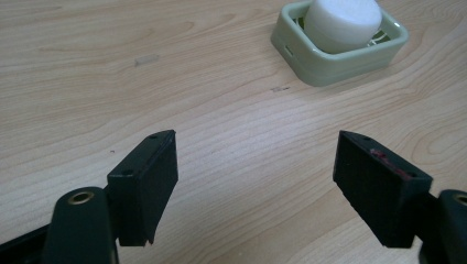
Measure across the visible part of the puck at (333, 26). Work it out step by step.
Real size ~ 6.4 cm
Endpoints: (305, 26), (379, 26)
Size in pixels = 379 - 305 = 74 px
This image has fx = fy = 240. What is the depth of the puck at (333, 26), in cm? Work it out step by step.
Distance from the camera = focal length * real size / size in pixels = 240 * 6.4 / 74 = 20.8 cm
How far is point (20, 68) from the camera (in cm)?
19.4
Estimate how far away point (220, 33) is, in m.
0.251
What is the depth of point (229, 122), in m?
0.196
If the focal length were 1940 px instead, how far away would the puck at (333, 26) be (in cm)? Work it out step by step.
Distance from the camera = focal length * real size / size in pixels = 1940 * 6.4 / 74 = 167.8 cm
